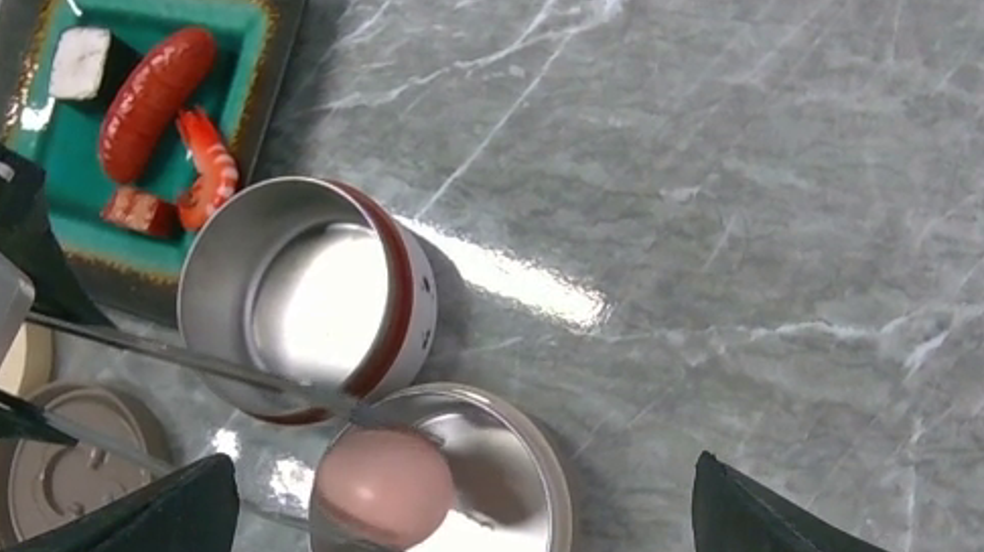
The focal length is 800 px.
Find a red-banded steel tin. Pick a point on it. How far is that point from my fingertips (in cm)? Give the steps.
Where the fingertips would meet: pixel (459, 476), depth ≈ 14.9 cm
Red-banded steel tin: pixel (416, 311), depth ≈ 35.9 cm
Forward = object depth - fingertip depth = 35.9 - 14.9 = 21.0 cm
Right of the fingertips ≈ -2.6 cm
Down from the fingertips ≈ -4.8 cm
Distance = √(forward² + right² + down²) = √(21.0² + (-2.6)² + (-4.8)²) = 21.7 cm
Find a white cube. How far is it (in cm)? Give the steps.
Position in the image: (82, 63)
Edge pixels: (72, 100), (86, 26)
Size in pixels = √((86 - 72)² + (100 - 26)²) = 75 px
Actual size ≈ 4.3 cm
Distance = focal length · actual size / size in pixels = 800 · 4.3 / 75 = 45.9 cm
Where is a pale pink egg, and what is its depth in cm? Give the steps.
Position in the image: (386, 488)
Edge pixels: (336, 443), (442, 522)
Size in pixels = √((442 - 336)² + (522 - 443)²) = 132 px
Actual size ≈ 5.1 cm
Distance = focal length · actual size / size in pixels = 800 · 5.1 / 132 = 30.9 cm
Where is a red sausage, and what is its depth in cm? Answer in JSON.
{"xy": [161, 96], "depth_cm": 42.2}
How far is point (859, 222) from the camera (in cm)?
34.1
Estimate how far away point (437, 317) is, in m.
0.395
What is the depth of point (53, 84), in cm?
44.4
